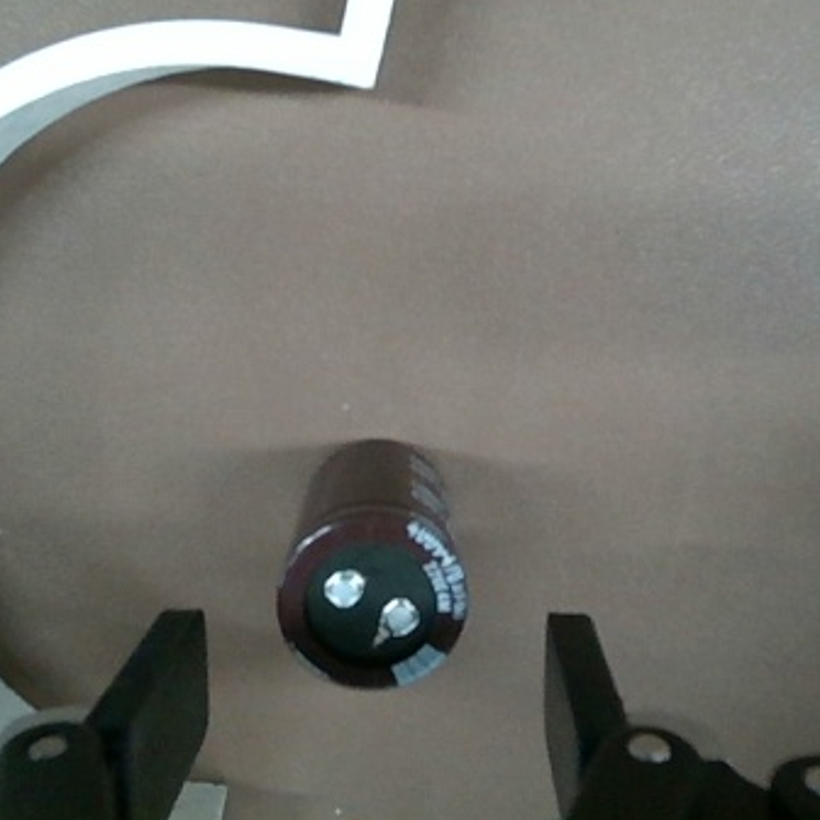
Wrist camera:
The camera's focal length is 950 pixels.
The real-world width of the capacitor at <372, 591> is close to 2.8 cm.
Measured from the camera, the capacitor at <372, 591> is 14.3 cm away.
